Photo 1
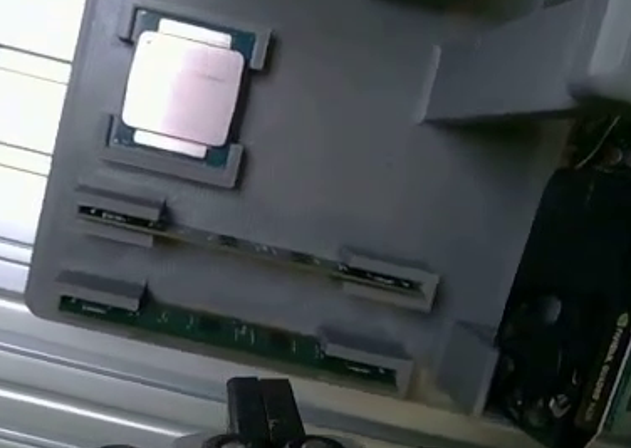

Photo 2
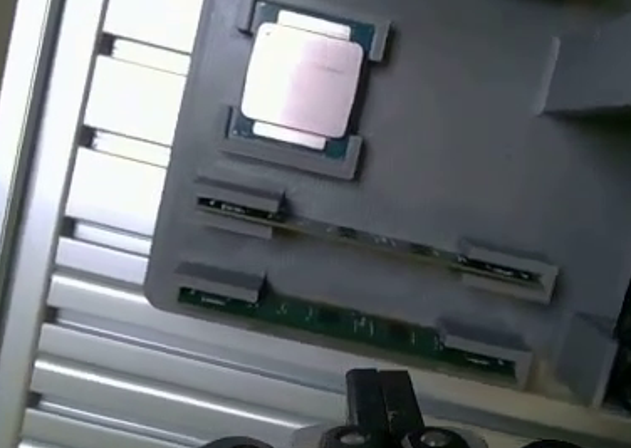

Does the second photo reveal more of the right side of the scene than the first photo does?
no

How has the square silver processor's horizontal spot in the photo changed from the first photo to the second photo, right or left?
right

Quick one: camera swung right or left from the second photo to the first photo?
right

